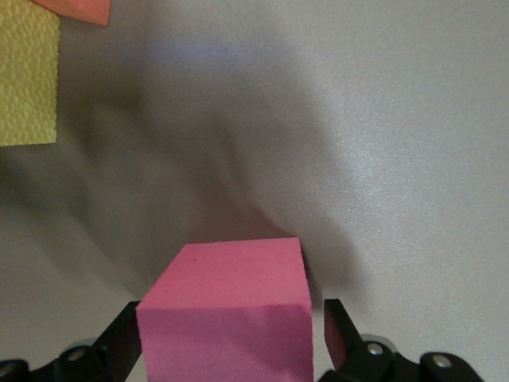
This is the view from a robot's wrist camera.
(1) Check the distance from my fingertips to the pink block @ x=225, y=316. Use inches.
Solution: 2.7
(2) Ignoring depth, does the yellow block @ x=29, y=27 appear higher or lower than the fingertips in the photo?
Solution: higher
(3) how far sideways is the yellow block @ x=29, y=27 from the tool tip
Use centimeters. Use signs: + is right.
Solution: -8.5
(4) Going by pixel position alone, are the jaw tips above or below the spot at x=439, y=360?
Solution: above
